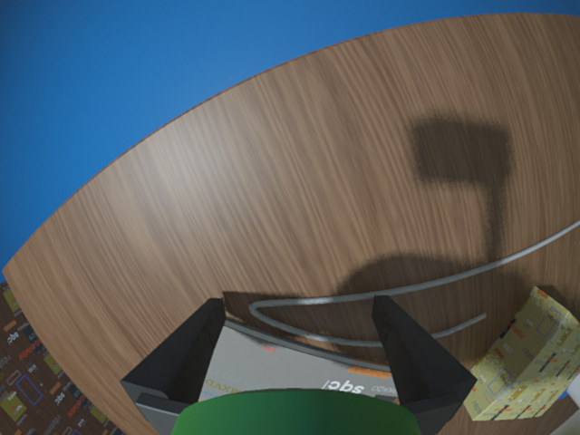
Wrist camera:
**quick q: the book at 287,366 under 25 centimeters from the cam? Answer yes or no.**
Yes.

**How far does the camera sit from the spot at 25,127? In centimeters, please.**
74.4 centimeters.

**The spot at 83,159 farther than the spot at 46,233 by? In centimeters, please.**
63.3 centimeters.

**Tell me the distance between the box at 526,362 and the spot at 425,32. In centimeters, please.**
23.6 centimeters.

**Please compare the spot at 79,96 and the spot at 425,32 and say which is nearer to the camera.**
The spot at 425,32.

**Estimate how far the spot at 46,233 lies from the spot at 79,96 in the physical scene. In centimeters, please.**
99.5 centimeters.

